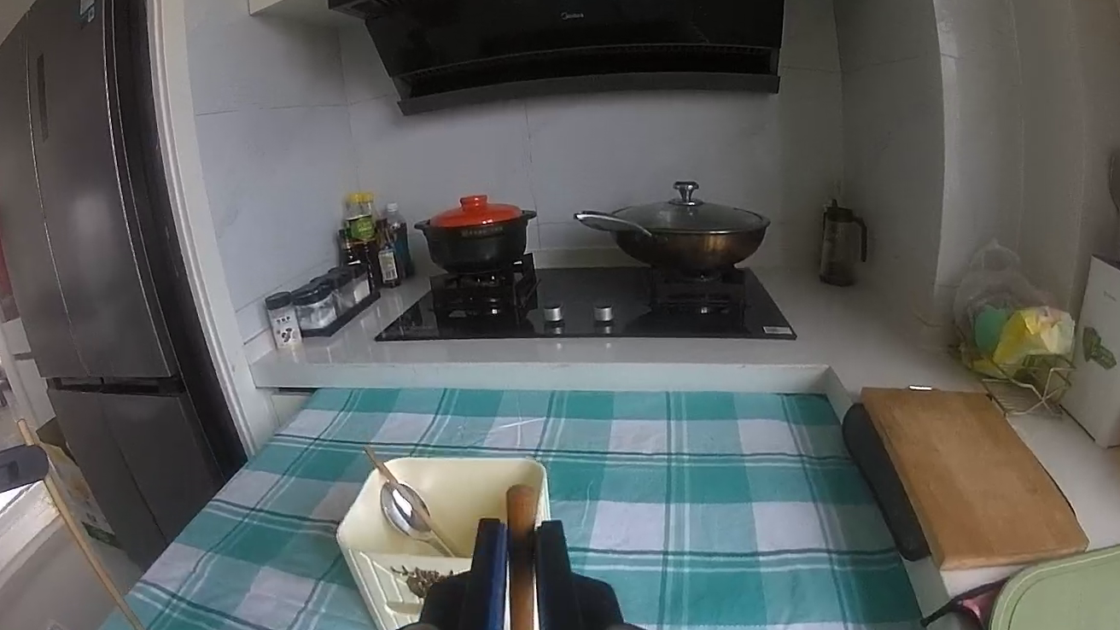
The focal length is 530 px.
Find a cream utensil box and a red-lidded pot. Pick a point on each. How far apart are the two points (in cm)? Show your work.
Cream utensil box: pixel (458, 481), depth ≈ 48.6 cm
Red-lidded pot: pixel (477, 230), depth ≈ 97.2 cm
Offset across the image ≈ 39.7 cm
Depth offset = 97.2 - 48.6 = 48.6 cm
Distance = √(offset across the image² + depth offset²) = √(39.7² + 48.6²) = 62.8 cm
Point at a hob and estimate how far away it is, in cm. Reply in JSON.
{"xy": [586, 308], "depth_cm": 97.4}
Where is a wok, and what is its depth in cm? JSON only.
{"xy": [685, 235], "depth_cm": 82.6}
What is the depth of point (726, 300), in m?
0.919
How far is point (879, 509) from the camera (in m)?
0.473
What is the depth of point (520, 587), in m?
0.118
